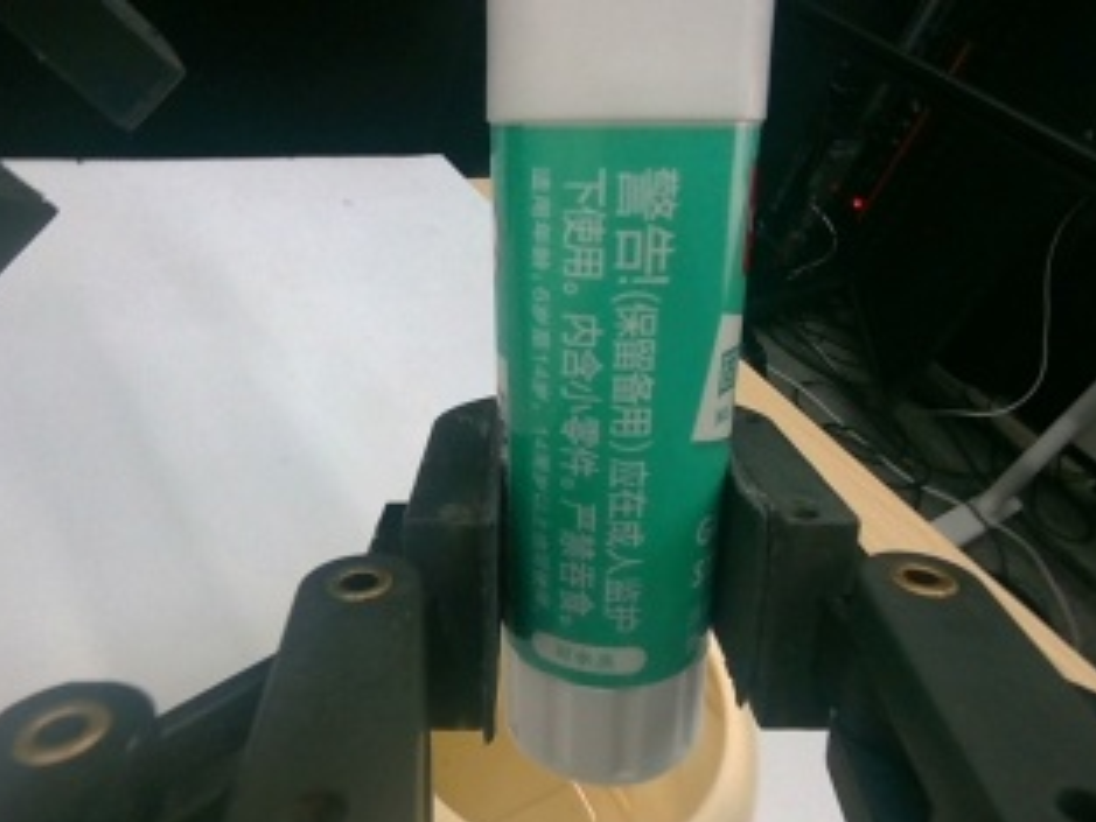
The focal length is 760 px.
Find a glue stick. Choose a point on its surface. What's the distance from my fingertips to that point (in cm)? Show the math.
Where the fingertips would meet: pixel (591, 463), depth ≈ 11.2 cm
Glue stick: pixel (628, 78), depth ≈ 6.5 cm
Forward = object depth - fingertip depth = 6.5 - 11.2 = -4.7 cm
Right of the fingertips ≈ 0.0 cm
Down from the fingertips ≈ -3.6 cm
Total distance = √(forward² + right² + down²) = √((-4.7)² + 0.0² + (-3.6)²) = 5.9 cm
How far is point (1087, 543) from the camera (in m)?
1.566
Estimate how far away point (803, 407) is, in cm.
165.0
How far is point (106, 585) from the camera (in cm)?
24.9
